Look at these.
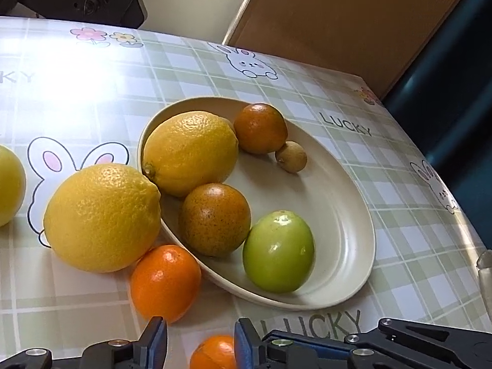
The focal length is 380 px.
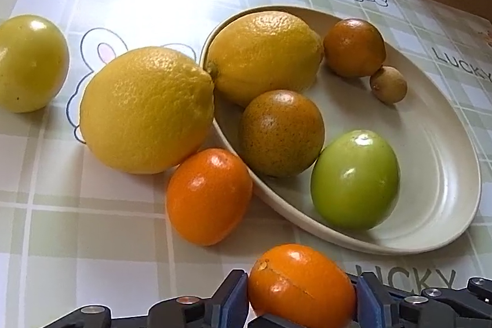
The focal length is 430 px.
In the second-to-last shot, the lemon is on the left.
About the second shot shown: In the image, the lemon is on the left.
